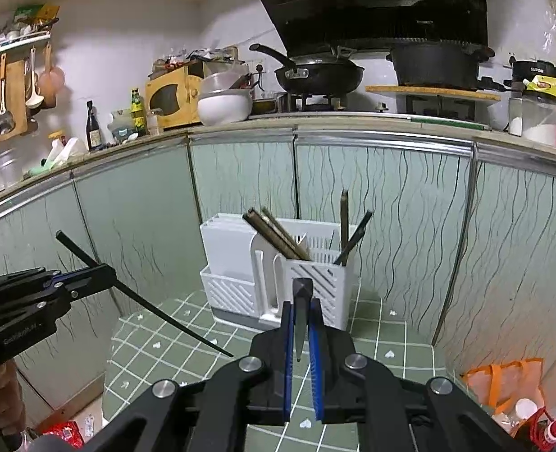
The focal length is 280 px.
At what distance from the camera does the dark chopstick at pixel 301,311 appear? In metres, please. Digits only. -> 0.110
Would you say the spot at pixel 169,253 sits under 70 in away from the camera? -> Yep.
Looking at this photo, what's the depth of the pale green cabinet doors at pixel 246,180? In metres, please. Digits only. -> 0.857
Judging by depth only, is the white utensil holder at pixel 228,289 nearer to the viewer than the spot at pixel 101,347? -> Yep.
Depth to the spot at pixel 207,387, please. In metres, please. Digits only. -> 0.067
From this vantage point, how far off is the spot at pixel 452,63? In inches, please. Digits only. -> 22.3
